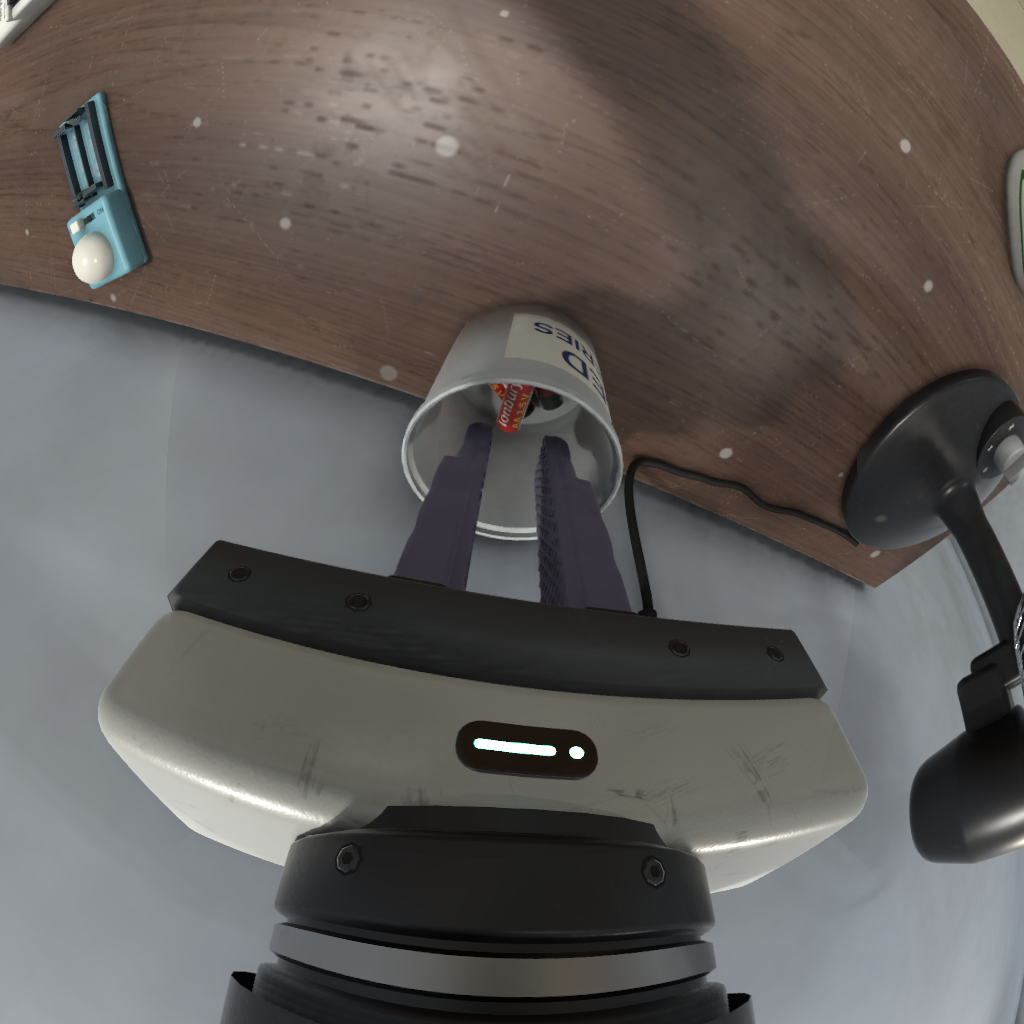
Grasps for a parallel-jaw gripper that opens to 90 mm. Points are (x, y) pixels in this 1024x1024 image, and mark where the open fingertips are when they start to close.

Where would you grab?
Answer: [[72, 208], [126, 170]]

